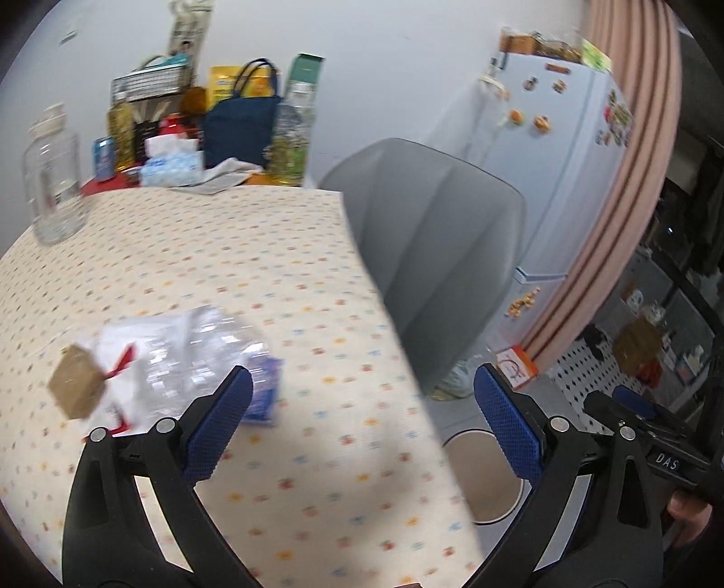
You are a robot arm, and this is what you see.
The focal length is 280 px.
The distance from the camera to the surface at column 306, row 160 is 0.566 m.
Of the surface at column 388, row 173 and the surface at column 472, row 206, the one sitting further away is the surface at column 388, row 173.
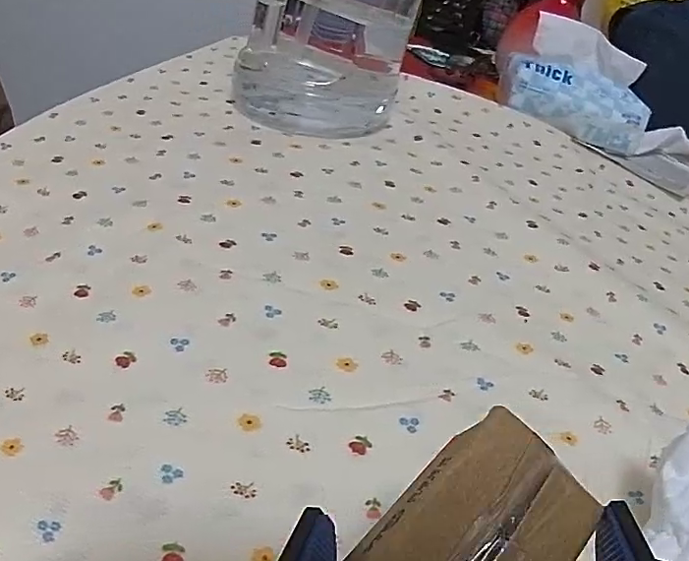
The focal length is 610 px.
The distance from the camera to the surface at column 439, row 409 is 0.214 m.
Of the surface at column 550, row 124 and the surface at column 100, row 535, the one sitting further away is the surface at column 550, row 124.
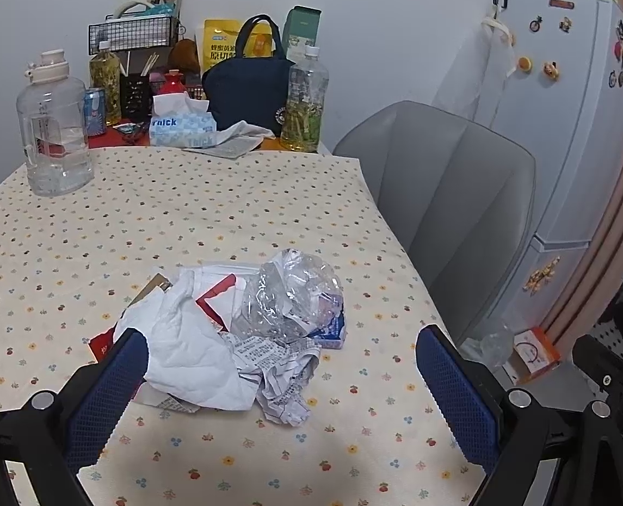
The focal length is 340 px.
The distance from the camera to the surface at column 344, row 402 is 0.250 m.
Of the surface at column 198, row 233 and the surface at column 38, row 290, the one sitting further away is the surface at column 198, row 233.
